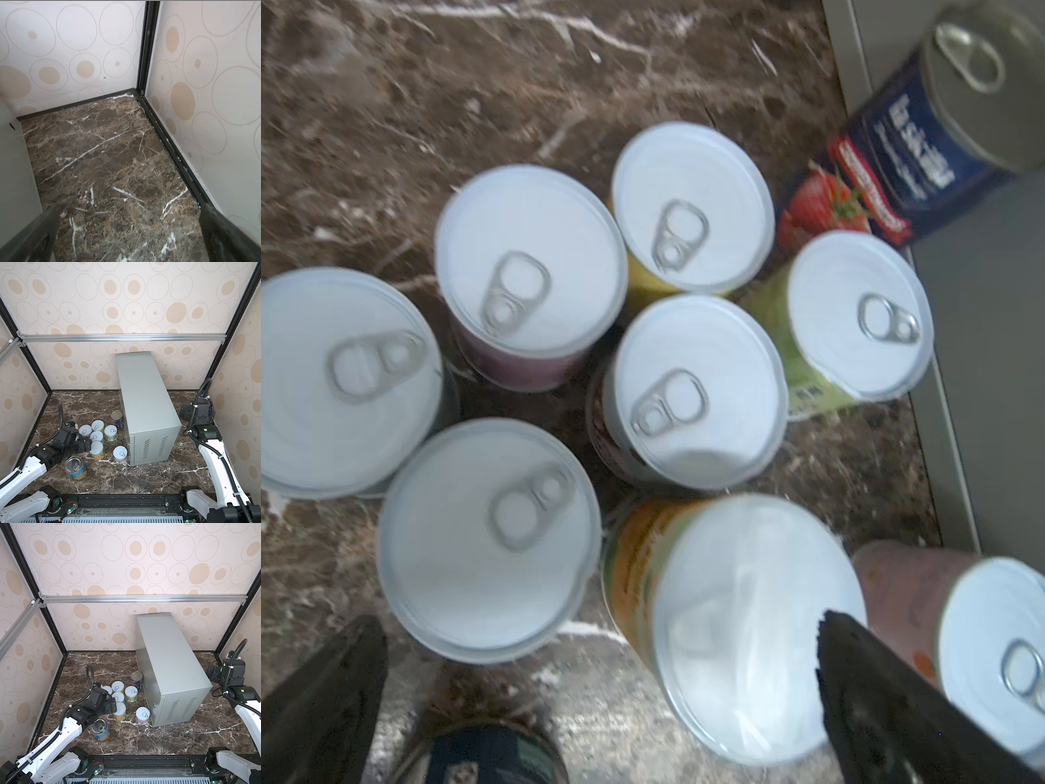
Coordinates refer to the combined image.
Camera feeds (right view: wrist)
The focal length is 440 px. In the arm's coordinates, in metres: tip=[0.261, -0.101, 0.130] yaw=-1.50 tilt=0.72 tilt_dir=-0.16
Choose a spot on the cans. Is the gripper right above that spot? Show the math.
Cans: at (528, 272)
Where the gripper would land: (559, 590)
Error right in the picture ≈ -0.015 m
Error up in the picture ≈ 0.110 m
Picture right, in the arm's axes = (cos(yaw), sin(yaw)) = (cos(-1.50), sin(-1.50)) = (0.071, -0.997)
Picture up, in the arm's axes = (-sin(yaw), cos(yaw)) = (0.997, 0.071)
Move = error right × picture right + error up × picture up = -0.015 × (0.071, -0.997) + 0.110 × (0.997, 0.071) = (0.109, 0.023) m
New position = tip + move = (0.261, -0.101) + (0.109, 0.023) = (0.370, -0.078) m
Distance to move = √(0.109² + 0.023²) = 0.111 m
Lined up (within 0.02 m)? 0.111 ≥ 0.02, so no
